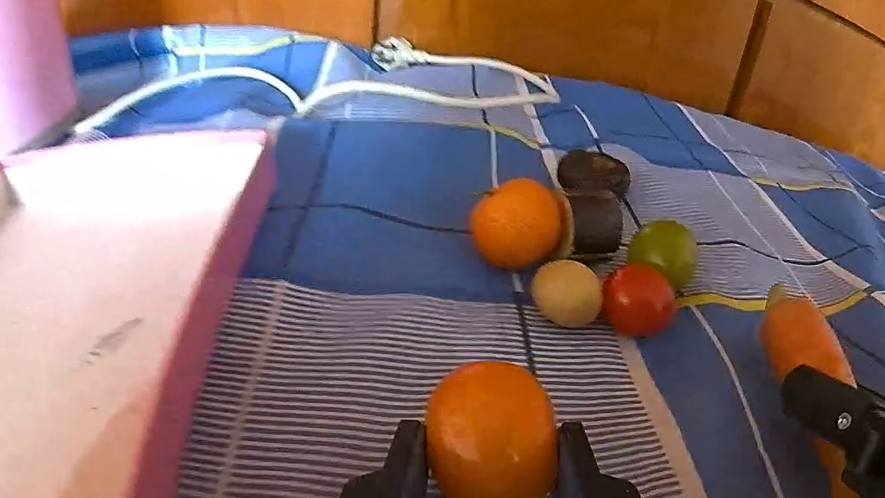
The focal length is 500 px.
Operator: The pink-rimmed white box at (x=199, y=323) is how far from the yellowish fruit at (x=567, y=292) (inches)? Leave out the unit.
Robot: 5.0
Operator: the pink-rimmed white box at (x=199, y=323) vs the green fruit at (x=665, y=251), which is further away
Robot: green fruit
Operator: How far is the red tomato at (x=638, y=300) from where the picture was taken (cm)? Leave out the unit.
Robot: 18.4
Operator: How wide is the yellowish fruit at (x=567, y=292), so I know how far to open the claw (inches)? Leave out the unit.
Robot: 1.1
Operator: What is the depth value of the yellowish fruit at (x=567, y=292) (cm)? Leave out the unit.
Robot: 18.5
